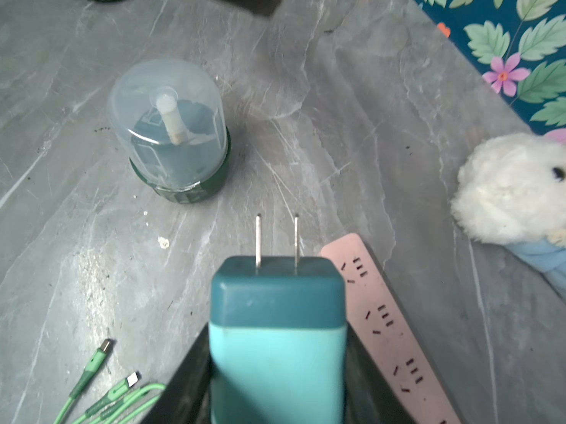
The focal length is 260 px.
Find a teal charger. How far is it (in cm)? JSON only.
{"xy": [278, 305], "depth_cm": 6.9}
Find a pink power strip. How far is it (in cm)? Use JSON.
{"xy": [375, 316], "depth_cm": 22.2}
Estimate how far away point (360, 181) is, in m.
0.308
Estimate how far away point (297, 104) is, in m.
0.348
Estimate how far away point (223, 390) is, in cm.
7.0
